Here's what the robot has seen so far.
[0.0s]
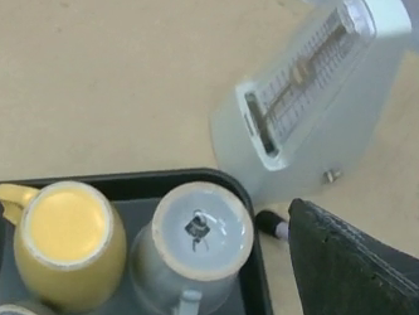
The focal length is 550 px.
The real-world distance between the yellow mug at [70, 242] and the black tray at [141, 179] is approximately 125 mm.
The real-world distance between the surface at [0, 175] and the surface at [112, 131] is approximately 103 mm.
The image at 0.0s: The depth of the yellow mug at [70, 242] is 327 mm.
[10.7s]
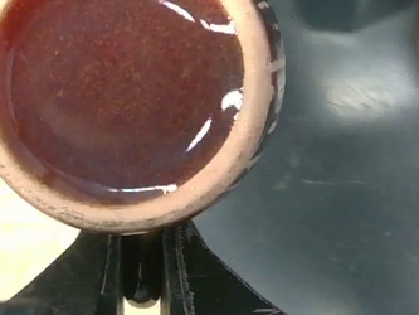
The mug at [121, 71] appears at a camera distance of 77 mm.
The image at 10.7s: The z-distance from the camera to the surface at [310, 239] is 258 mm.
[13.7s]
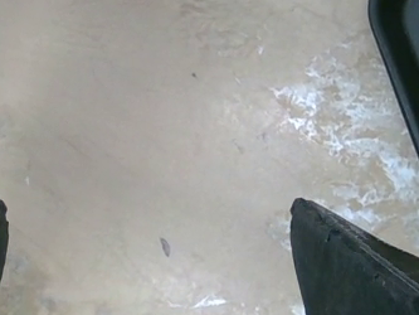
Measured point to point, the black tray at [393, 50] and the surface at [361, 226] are 104 mm apart.
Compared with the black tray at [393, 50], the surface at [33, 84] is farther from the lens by 148 mm.
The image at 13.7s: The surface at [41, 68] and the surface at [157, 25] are 121 mm apart.
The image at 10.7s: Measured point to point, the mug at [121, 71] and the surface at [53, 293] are 35 mm apart.
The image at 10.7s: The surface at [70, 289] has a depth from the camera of 82 mm.
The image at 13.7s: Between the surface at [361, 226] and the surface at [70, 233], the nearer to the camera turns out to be the surface at [361, 226].
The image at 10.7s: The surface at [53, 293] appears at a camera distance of 81 mm.
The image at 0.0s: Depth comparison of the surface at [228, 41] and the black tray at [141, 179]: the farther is the surface at [228, 41].
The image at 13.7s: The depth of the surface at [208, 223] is 384 mm.
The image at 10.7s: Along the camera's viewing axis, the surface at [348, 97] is 252 mm out.
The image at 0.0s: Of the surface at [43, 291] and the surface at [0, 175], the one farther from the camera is the surface at [0, 175].
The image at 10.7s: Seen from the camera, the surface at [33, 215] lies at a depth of 293 mm.
